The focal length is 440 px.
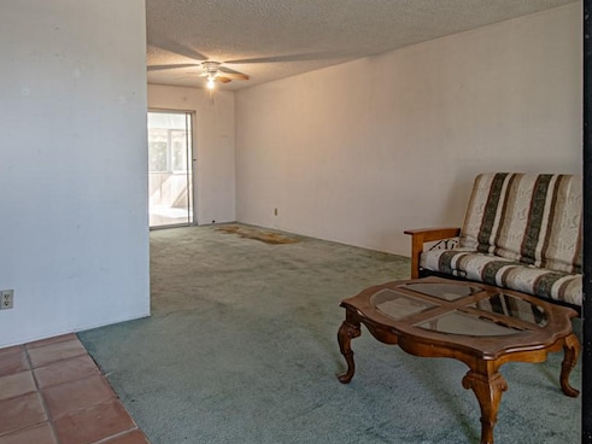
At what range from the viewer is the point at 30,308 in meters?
2.73

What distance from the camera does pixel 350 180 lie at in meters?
5.38

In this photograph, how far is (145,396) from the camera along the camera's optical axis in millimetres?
2064

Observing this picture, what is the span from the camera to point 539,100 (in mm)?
3419

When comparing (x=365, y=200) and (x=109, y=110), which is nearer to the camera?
(x=109, y=110)

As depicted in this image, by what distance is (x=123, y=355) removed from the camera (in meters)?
2.50

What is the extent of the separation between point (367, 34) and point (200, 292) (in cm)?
274

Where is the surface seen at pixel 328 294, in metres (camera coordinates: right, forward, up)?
(0.26, 3.52, -0.57)

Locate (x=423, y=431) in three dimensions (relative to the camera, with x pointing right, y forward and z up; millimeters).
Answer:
(494, 1728, -800)

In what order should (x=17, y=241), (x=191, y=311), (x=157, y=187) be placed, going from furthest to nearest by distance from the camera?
(x=157, y=187) → (x=191, y=311) → (x=17, y=241)

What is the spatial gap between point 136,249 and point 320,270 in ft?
5.92

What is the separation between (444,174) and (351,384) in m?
2.72

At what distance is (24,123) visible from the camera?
262 centimetres

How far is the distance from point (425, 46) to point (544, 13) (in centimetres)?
118

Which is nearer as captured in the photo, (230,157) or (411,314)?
(411,314)

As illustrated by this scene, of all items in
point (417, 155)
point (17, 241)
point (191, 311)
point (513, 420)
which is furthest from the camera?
point (417, 155)

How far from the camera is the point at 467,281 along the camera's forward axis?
2642mm

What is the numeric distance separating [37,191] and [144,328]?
3.41 ft

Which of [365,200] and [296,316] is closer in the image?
[296,316]

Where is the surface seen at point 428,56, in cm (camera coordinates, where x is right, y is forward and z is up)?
(132, 426, 165)

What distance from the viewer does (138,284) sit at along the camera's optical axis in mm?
3076

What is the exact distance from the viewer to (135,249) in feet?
10.0

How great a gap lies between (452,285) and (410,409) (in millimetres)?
760
